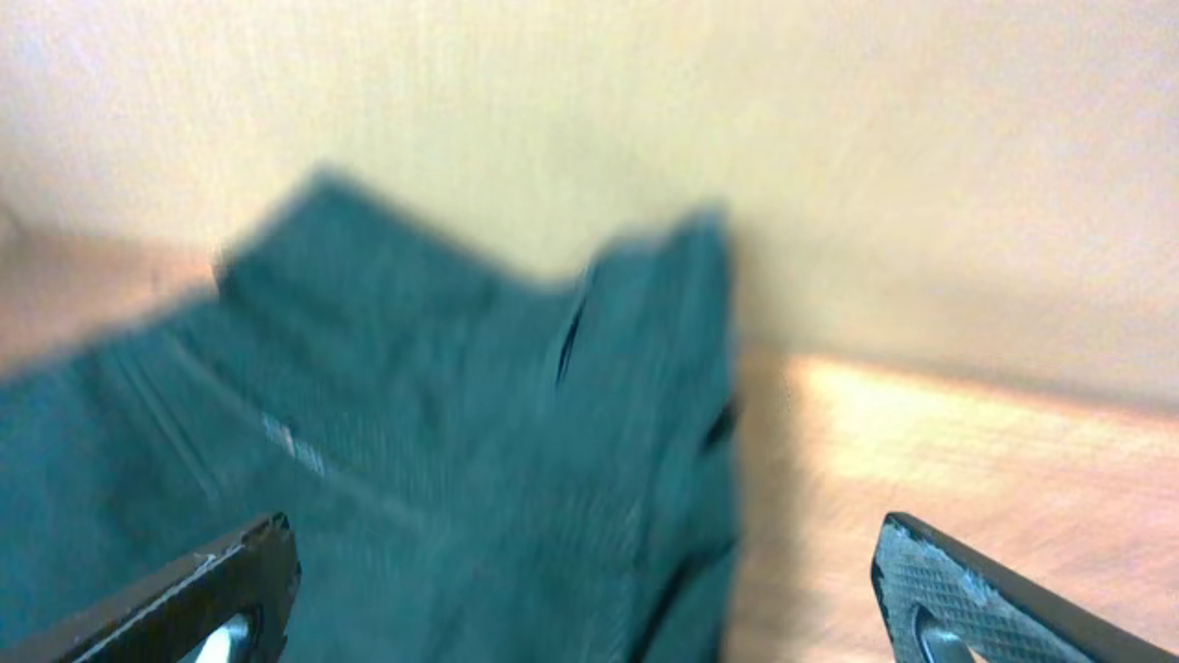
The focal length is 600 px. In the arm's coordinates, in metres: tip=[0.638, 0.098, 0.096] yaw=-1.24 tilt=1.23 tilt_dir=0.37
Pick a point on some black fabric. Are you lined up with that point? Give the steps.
Black fabric: pixel (472, 415)
Spot straight below the gripper: (612, 641)
Error right in the image ~ -0.047 m
Error up in the image ~ 0.076 m
Image right, in the arm's axes = (cos(yaw), sin(yaw)) = (cos(-1.24), sin(-1.24)) = (0.325, -0.946)
Image up, in the arm's axes = (-sin(yaw), cos(yaw)) = (0.946, 0.325)
Move = error right * image right + error up * image up = -0.047 * (0.325, -0.946) + 0.076 * (0.946, 0.325) = (0.057, 0.069) m
Goal = tip + move = (0.638, 0.098) + (0.057, 0.069) = (0.695, 0.167) m
Length of the move = sqrt(0.057**2 + 0.069**2) = 0.089 m
Lined up (within 0.02 m)? 0.089 >= 0.02, so no
